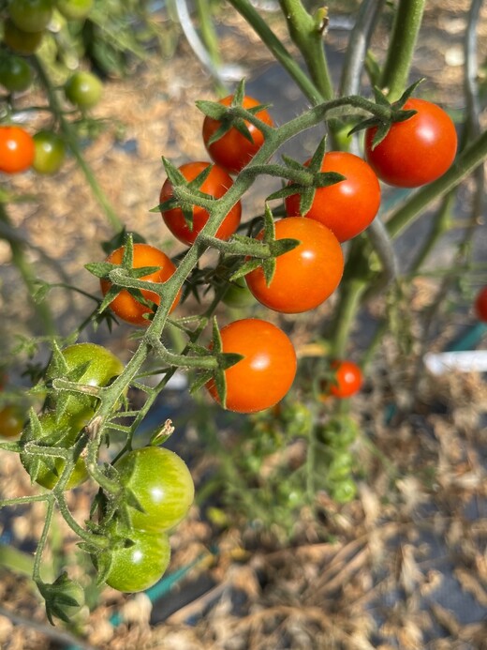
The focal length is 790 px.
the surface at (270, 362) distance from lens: 22.7 cm
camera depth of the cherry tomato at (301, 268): 22.3 cm
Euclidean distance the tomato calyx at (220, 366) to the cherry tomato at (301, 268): 3.7 cm
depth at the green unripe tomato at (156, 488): 22.1 cm
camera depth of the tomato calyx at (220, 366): 21.3 cm
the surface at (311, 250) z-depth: 22.3 cm
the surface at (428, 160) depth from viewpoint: 23.8 cm
